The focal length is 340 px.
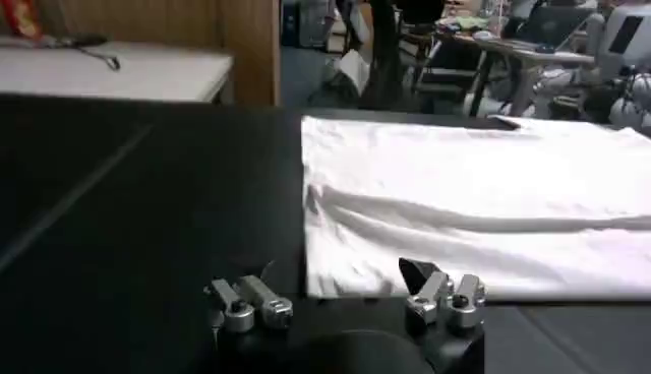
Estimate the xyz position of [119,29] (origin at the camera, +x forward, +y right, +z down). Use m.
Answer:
(1.197, -0.731, -0.566)

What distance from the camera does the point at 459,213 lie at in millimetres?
318

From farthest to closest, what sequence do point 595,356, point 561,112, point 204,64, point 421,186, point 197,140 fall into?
point 561,112 > point 204,64 > point 197,140 > point 421,186 > point 595,356

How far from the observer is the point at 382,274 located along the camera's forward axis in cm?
23.9

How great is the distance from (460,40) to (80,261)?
2202 millimetres

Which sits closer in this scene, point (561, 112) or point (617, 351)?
point (617, 351)

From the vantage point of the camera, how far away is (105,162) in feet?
1.271

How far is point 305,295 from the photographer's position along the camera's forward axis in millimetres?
233

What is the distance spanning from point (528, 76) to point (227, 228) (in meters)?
1.884

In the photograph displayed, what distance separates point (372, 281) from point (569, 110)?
3497 mm

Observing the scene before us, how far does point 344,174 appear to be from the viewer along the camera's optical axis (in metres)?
0.392

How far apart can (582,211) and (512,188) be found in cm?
6.8

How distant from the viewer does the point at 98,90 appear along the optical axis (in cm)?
63.1

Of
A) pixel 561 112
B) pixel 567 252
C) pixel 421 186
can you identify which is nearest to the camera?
pixel 567 252

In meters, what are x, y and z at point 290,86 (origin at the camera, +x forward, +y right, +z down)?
(3.781, -0.367, -1.132)

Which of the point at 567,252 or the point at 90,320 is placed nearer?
the point at 90,320

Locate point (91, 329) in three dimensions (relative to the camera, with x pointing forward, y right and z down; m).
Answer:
(0.208, -0.145, 0.089)

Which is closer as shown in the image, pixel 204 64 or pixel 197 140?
pixel 197 140

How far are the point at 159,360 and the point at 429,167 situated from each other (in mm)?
339

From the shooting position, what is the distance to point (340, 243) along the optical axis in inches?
10.81

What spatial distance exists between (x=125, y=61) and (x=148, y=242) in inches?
30.93

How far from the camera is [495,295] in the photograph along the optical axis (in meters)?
0.247

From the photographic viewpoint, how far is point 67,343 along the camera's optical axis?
200 millimetres
